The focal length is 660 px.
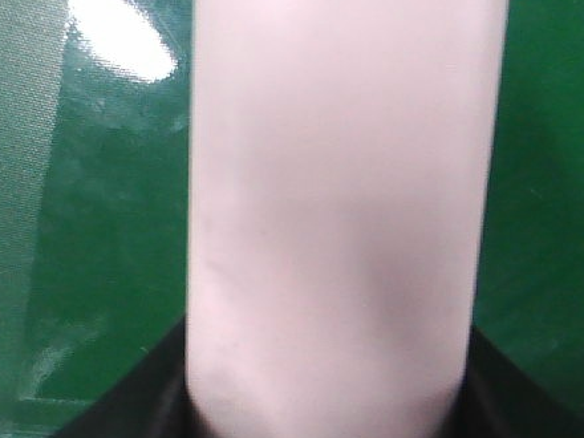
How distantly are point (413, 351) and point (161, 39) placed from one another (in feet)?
0.60

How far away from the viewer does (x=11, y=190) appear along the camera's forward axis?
255 millimetres

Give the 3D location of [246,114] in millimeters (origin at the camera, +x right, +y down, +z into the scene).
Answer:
(-6, -13, 82)

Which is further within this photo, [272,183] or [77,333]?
[77,333]

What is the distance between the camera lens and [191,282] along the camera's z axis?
3.78 inches

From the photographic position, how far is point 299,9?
7.6cm

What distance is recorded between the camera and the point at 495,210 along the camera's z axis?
0.827ft

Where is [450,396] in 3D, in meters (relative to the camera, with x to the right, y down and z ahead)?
(0.023, 0.026, 0.096)

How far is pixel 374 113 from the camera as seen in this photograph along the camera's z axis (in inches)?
3.13

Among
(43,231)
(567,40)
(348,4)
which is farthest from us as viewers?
(43,231)

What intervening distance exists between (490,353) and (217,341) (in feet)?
0.13

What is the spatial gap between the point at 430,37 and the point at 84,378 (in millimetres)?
234

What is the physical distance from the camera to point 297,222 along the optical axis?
0.08 meters

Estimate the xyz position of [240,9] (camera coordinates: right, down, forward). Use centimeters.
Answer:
(-0.6, -2.6, 8.0)

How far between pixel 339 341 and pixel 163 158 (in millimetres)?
177

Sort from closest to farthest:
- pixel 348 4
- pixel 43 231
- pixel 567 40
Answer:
pixel 348 4 < pixel 567 40 < pixel 43 231

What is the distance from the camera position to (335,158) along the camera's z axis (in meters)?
0.08

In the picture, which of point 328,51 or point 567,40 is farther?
point 567,40

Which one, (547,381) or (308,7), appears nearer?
(308,7)

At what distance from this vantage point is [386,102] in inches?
3.12

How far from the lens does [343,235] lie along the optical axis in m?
0.08

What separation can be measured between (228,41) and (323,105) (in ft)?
0.05

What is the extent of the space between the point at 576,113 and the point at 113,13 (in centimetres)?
17.5
